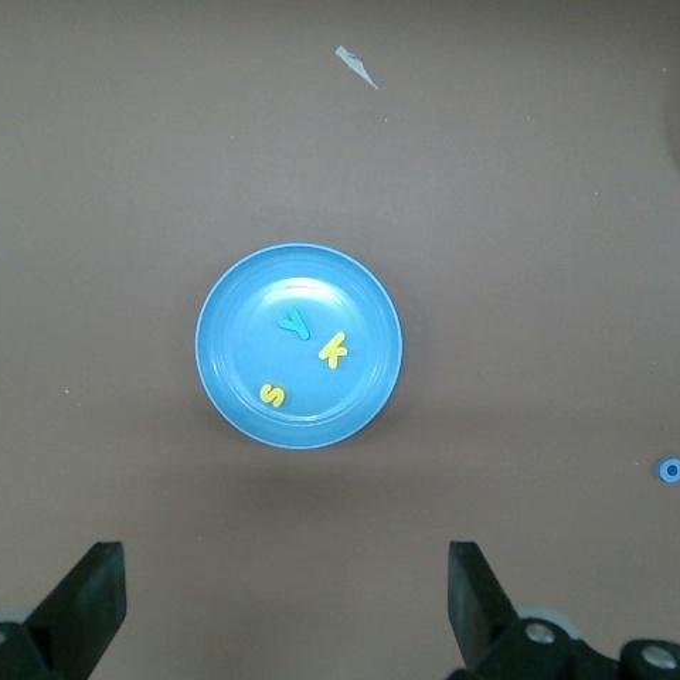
1. How far is the blue plate at <298, 332> from my fingertips (meters)? Answer in JSON.
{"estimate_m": 0.382}
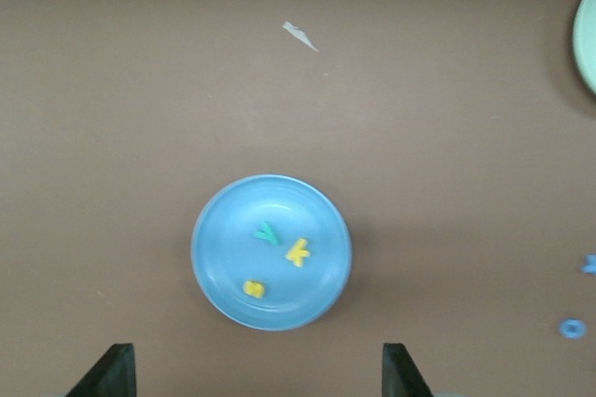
2. How far is the blue plate at <260, 215> from my fingertips (meters)? Answer in JSON.
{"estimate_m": 0.377}
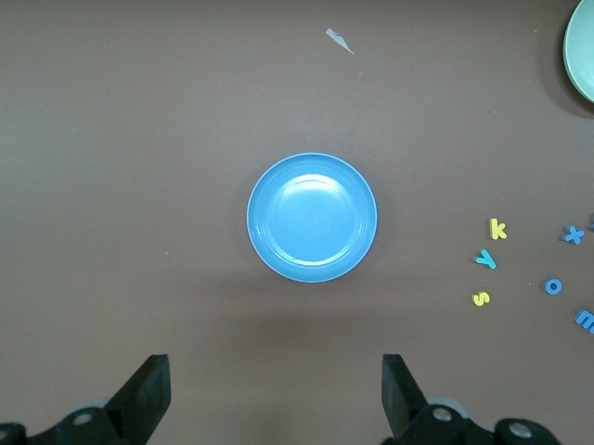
3. How far is the blue plate at <312, 210> from my fingertips (meters)? Answer in JSON.
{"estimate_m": 0.409}
